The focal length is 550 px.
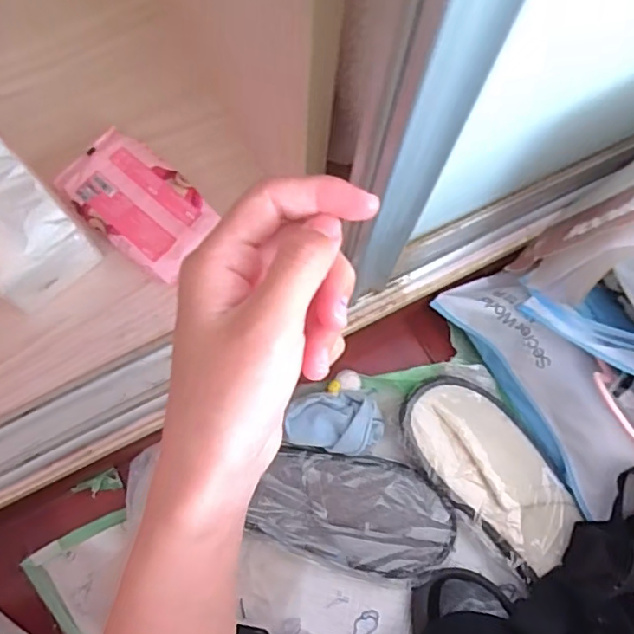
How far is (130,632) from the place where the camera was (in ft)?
0.721

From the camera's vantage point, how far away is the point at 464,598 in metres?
0.508

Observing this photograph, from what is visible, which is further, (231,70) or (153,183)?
(231,70)

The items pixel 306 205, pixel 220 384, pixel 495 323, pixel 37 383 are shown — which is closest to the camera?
pixel 220 384

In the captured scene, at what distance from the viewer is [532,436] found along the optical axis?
579 millimetres

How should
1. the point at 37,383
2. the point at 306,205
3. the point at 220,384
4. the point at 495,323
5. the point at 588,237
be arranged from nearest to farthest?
the point at 220,384 < the point at 306,205 < the point at 588,237 < the point at 37,383 < the point at 495,323

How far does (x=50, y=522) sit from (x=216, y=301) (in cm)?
57.3

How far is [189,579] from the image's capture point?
0.209 m

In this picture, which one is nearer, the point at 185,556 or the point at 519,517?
the point at 185,556

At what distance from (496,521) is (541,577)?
2.68 inches

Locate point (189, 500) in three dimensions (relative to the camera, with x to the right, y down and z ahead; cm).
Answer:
(-4.8, 6.8, 19.6)

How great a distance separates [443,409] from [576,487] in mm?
145

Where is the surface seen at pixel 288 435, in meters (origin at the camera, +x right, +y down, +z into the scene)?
(-0.030, 0.123, 0.555)

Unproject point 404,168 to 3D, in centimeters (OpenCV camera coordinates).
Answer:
(4.5, -7.6, 30.8)

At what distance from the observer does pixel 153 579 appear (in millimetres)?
207

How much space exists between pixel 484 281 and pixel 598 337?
0.394 feet

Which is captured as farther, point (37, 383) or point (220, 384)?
point (37, 383)

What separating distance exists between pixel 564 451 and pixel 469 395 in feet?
0.342

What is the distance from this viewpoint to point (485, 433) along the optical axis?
56.1 cm

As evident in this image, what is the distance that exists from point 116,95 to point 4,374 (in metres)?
0.318

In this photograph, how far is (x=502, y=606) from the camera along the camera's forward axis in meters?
0.518

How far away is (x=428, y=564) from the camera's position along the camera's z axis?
532mm

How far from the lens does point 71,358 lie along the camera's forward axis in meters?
0.524
